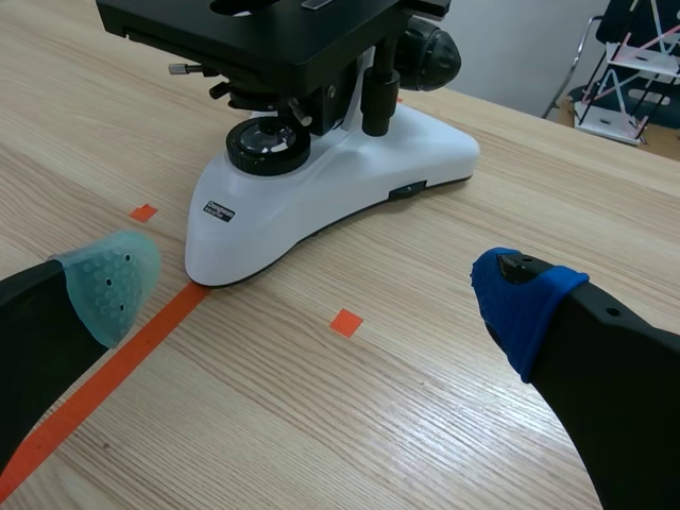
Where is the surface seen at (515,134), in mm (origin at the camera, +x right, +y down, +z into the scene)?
(208, -146, 509)

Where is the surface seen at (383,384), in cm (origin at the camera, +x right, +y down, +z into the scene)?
(2.6, 9.2, 29.1)

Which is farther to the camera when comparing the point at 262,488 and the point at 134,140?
the point at 134,140

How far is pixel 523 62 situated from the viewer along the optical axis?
138.0cm

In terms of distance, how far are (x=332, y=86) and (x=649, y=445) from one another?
11.19 inches

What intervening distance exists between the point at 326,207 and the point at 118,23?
18.5 cm

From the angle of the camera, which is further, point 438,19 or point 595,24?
point 595,24

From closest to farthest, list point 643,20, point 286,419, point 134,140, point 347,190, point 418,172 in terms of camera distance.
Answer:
point 286,419 < point 347,190 < point 418,172 < point 134,140 < point 643,20

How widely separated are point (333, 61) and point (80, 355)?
0.597ft

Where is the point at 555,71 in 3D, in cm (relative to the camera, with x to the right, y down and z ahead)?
(72.5, -62.9, 142.8)

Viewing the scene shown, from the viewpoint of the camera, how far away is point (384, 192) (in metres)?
0.382

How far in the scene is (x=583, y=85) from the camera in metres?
1.323

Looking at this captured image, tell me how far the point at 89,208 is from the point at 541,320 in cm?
40.8

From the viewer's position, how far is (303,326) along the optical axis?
0.317m

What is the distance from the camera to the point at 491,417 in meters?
0.281

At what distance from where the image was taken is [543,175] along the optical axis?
0.458 metres

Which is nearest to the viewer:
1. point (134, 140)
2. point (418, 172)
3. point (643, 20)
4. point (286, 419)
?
point (286, 419)

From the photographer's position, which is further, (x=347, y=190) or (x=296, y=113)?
(x=347, y=190)

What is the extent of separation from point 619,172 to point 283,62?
0.441 m

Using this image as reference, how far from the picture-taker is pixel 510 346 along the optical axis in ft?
0.341

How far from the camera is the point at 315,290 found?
33.9 centimetres

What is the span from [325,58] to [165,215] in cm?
24.3

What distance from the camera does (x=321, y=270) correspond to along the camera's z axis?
352 millimetres
